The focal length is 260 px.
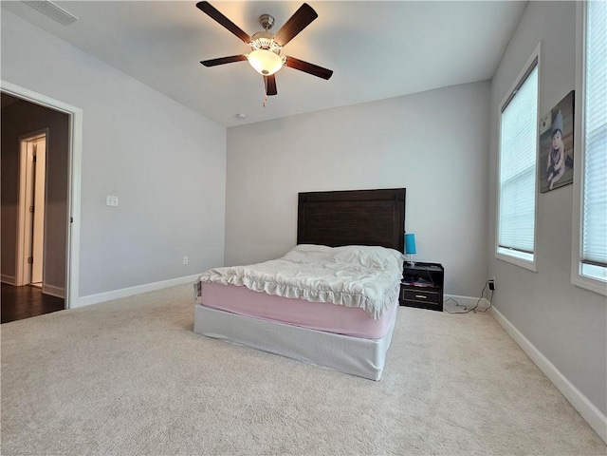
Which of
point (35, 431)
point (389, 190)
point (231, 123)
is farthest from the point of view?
point (231, 123)

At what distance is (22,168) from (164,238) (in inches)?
91.1

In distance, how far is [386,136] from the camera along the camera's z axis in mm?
3568

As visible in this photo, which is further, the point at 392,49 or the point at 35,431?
the point at 392,49

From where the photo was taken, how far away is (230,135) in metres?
4.71

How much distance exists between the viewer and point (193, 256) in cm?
420

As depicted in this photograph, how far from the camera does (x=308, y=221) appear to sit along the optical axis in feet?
13.1

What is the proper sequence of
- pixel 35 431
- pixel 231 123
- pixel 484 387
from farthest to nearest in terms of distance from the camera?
pixel 231 123
pixel 484 387
pixel 35 431

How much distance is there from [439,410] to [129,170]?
385 cm

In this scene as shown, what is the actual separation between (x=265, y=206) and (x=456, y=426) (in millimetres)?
3737

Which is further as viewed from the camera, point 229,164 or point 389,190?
point 229,164

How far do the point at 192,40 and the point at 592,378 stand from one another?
3.75 metres

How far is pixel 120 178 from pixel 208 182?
141cm

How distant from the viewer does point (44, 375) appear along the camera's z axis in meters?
1.51

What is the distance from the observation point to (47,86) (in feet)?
8.22

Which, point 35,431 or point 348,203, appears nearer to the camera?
point 35,431

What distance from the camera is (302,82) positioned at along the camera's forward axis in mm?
3158

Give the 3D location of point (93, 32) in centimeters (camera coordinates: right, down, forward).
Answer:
(-202, -187, 245)

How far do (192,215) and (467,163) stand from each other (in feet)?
13.1

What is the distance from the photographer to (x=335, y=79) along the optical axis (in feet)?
10.2

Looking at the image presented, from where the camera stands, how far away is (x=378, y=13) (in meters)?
2.12

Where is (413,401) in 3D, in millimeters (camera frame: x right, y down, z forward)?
(583, 922, 1359)

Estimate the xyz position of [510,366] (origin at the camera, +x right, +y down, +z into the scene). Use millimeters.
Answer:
(1402, 934, 1728)
